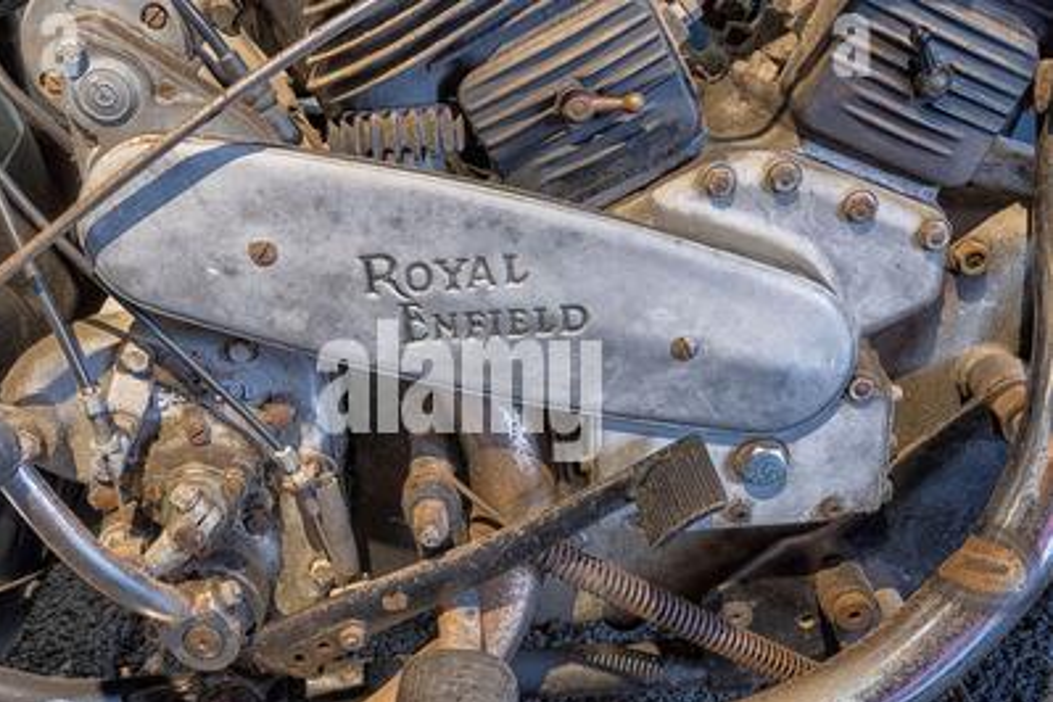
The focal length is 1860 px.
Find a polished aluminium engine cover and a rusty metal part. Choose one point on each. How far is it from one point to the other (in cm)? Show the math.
Polished aluminium engine cover: pixel (468, 281), depth: about 78.9 cm
Rusty metal part: pixel (444, 571), depth: about 82.1 cm
Difference across the image: about 12.6 cm
Depth difference = 82.1 - 78.9 = 3.2 cm
Total distance = sqrt(difference across the image^2 + depth difference^2) = sqrt(12.6^2 + 3.2^2) = 13.0 cm
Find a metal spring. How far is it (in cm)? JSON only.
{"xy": [674, 613], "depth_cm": 85.9}
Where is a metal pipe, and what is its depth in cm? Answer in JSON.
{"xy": [513, 500], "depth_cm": 84.7}
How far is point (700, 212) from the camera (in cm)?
79.8
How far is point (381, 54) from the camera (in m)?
0.748
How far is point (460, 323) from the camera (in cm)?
79.8
